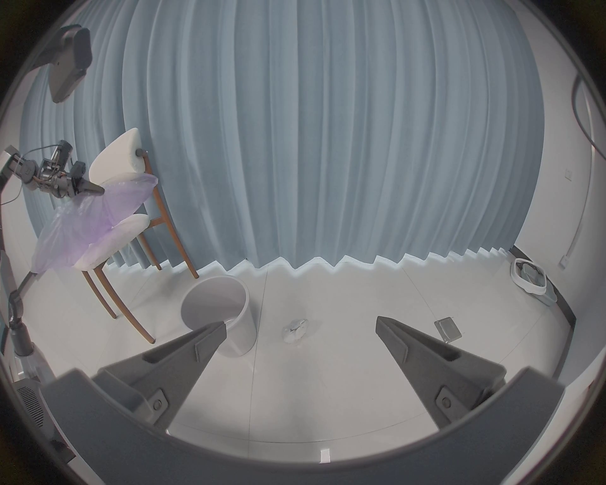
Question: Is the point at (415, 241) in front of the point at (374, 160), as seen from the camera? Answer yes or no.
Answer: no

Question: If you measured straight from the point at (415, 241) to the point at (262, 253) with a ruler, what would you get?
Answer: about 84.9 centimeters

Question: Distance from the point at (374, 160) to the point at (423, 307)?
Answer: about 70.6 centimeters

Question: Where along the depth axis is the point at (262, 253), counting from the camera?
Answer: about 81.4 centimeters

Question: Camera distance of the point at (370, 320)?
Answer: about 61.3 centimeters

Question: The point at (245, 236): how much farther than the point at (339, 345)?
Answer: about 23.6 centimeters

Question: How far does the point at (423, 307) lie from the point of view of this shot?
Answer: about 62.8 centimeters

